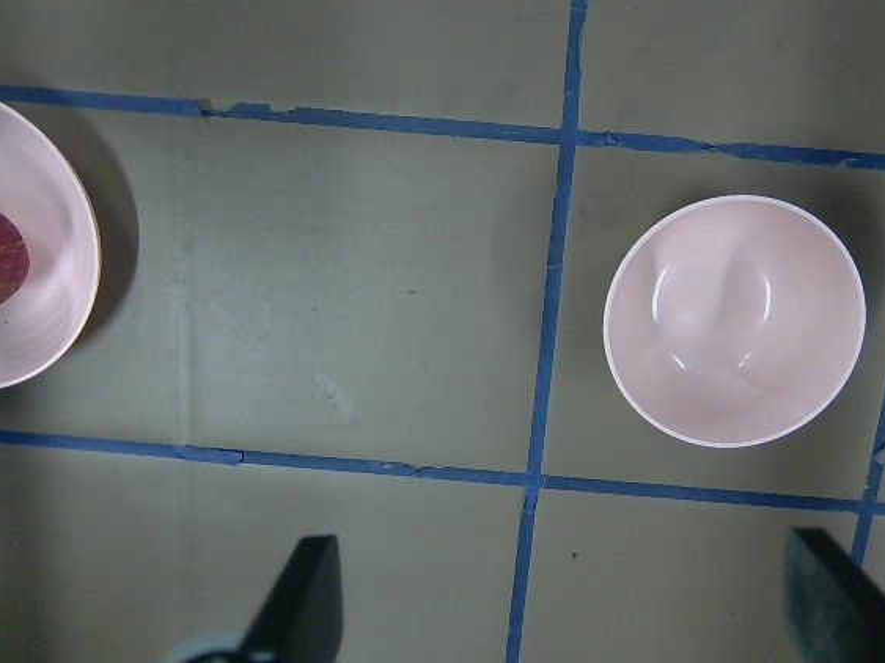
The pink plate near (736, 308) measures 5.9 inches across.
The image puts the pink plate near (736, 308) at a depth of 18.9 inches.
